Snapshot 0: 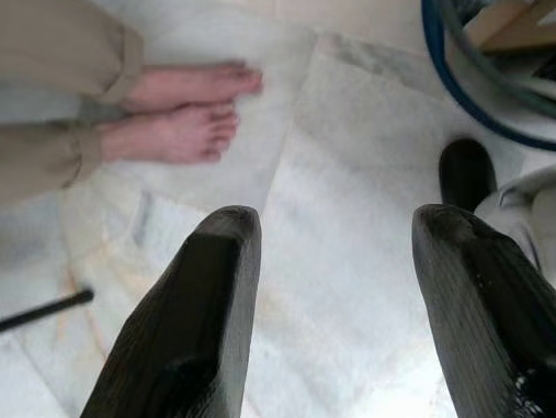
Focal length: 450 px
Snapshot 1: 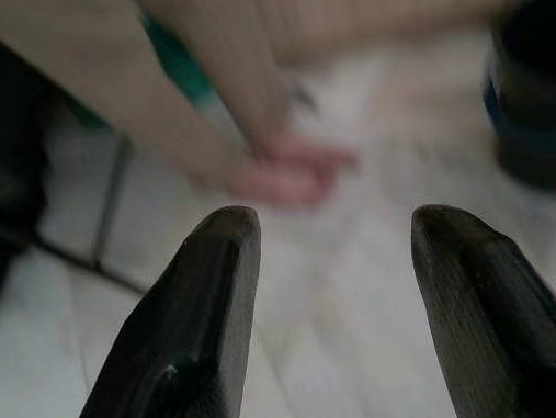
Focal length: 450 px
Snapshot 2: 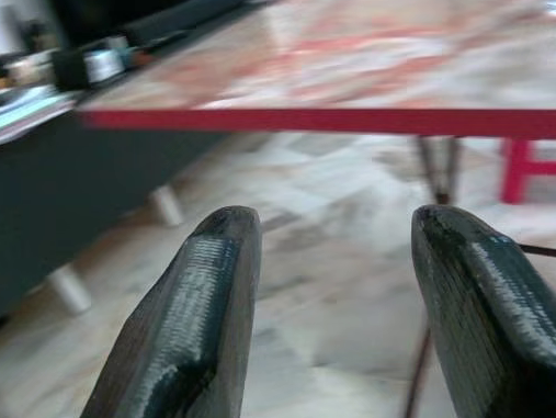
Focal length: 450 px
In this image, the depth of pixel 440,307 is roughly 3.2 inches.
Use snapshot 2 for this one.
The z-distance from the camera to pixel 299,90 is 12.8 inches.
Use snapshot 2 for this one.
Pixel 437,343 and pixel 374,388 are 33.8 inches apart.
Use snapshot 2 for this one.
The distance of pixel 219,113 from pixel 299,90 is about 2.5 inches.
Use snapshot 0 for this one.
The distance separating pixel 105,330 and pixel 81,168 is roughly 13.1 inches.
